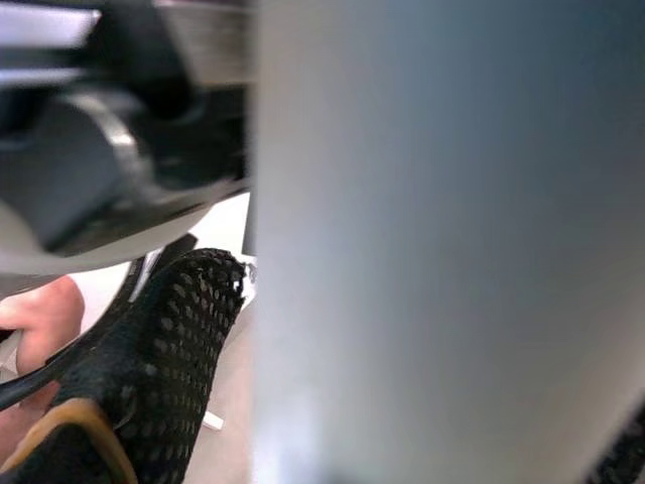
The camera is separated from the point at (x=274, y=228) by 5.4 centimeters.
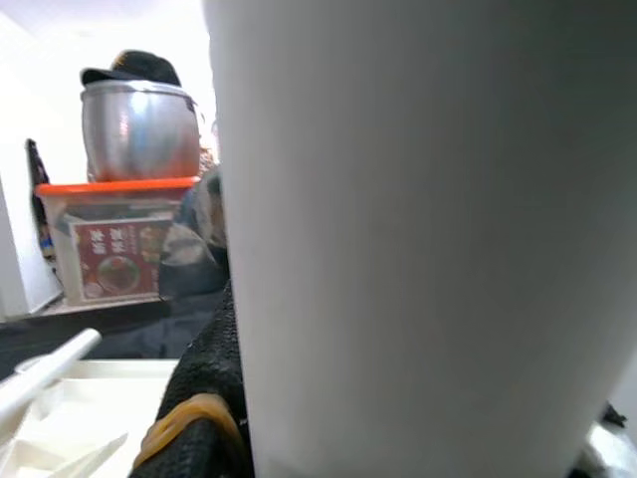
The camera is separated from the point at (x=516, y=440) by 6.1 centimeters.
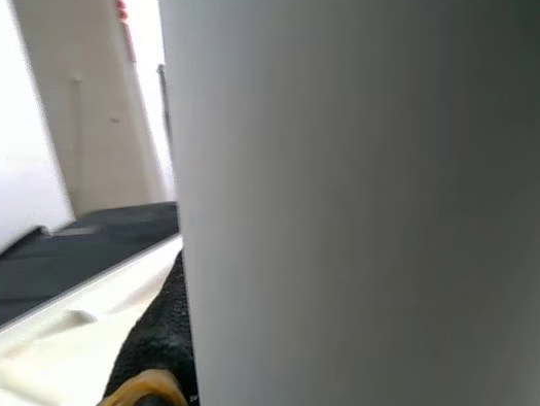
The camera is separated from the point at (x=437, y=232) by 4.8 centimeters.
